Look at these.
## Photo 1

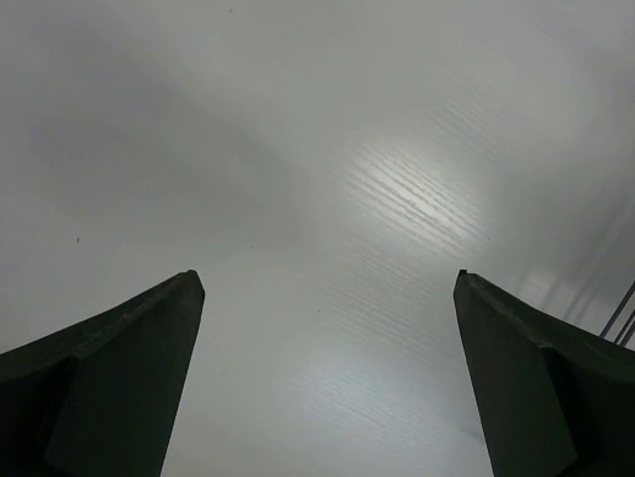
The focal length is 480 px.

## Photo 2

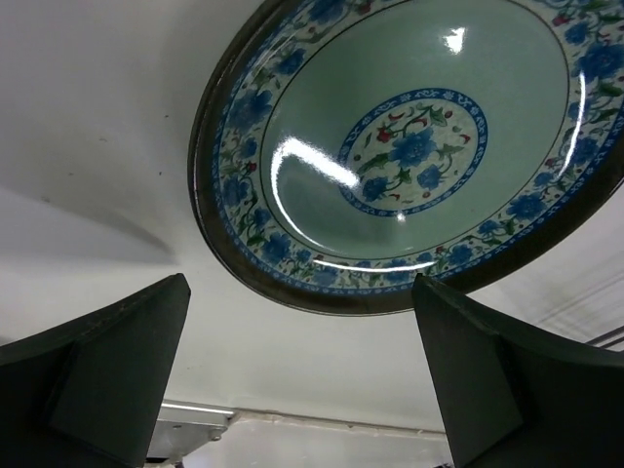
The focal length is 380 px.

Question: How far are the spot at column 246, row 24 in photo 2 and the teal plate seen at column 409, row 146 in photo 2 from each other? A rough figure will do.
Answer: about 66 millimeters

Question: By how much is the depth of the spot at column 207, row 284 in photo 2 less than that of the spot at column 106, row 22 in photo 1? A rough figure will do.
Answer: 127 millimeters

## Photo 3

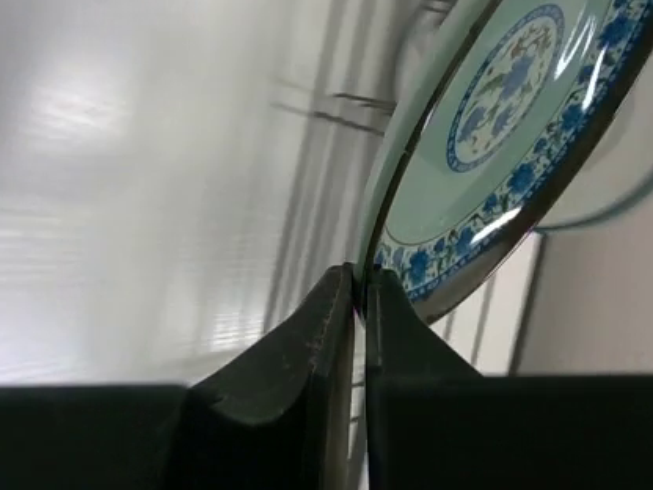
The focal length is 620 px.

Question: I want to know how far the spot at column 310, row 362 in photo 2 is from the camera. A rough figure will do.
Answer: about 244 millimeters

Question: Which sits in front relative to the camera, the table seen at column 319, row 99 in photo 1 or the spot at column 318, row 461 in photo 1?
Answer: the table seen at column 319, row 99 in photo 1

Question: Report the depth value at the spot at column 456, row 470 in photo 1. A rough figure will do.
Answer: about 377 millimeters

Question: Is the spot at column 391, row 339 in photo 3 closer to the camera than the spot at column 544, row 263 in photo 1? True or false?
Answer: true

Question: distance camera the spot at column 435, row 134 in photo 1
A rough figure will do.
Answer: about 320 millimeters

